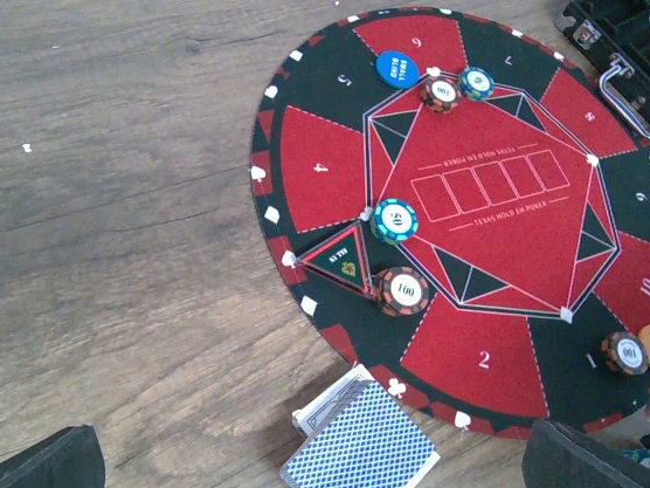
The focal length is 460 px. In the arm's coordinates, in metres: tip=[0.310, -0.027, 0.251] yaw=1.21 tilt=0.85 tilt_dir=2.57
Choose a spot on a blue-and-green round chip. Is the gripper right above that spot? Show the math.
Blue-and-green round chip: at (393, 222)
Going straight down, the gripper lands at: (236, 467)
Offset right in the image ≈ 0.124 m
Offset up in the image ≈ 0.195 m
Image right, in the arm's axes = (cos(yaw), sin(yaw)) = (cos(1.21), sin(1.21)) = (0.353, 0.936)
Image up, in the arm's axes = (-sin(yaw), cos(yaw)) = (-0.936, 0.353)
Move = offset right · image right + offset up · image up = 0.124 · (0.353, 0.936) + 0.195 · (-0.936, 0.353) = (-0.139, 0.185) m
Goal = tip + move = (0.310, -0.027) + (-0.139, 0.185) = (0.171, 0.158) m
Length of the move = √((-0.139)² + 0.185²) = 0.231 m
Lined up (within 0.02 m)? 0.231 ≥ 0.02, so no
